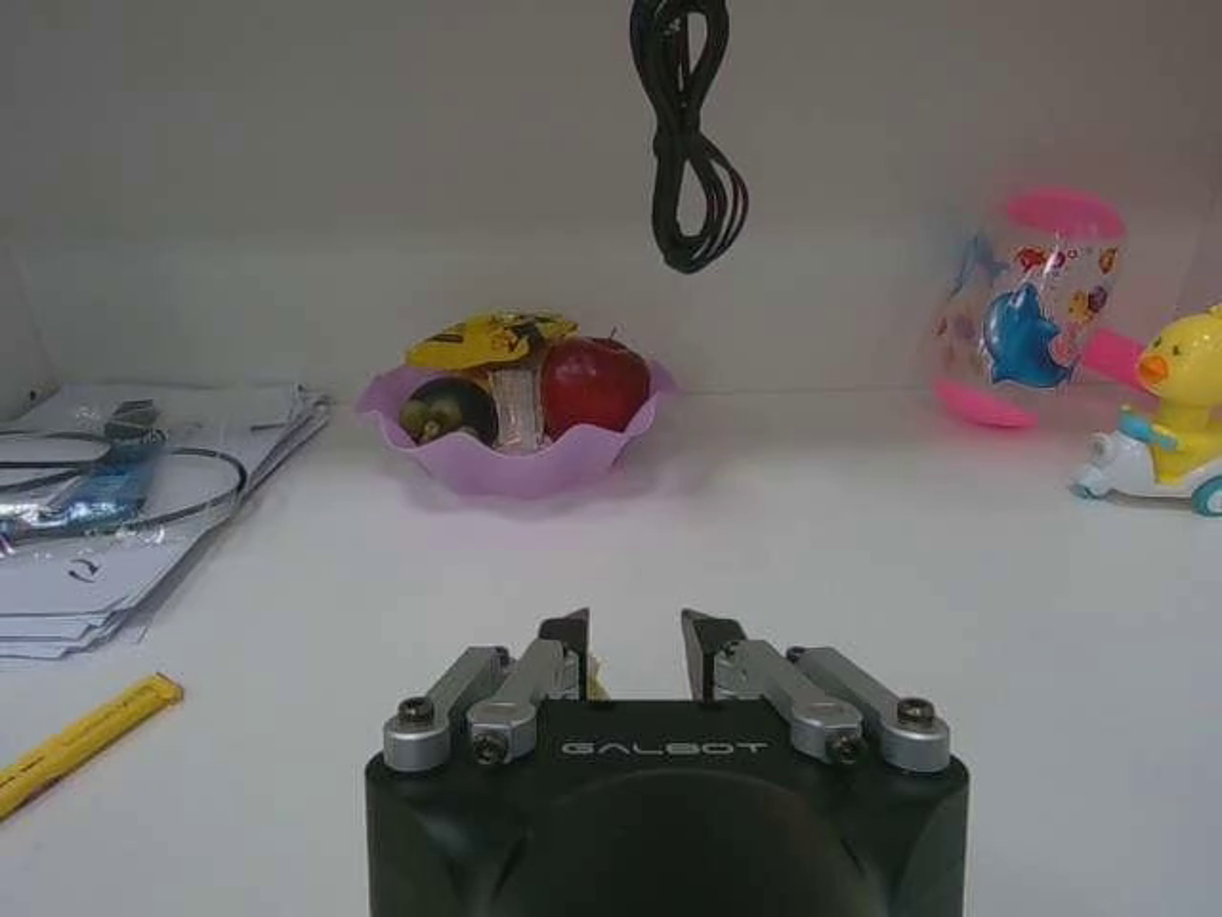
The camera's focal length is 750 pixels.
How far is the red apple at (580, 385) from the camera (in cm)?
51.4
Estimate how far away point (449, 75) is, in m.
0.541
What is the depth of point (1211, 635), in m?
0.359
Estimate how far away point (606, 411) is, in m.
0.504
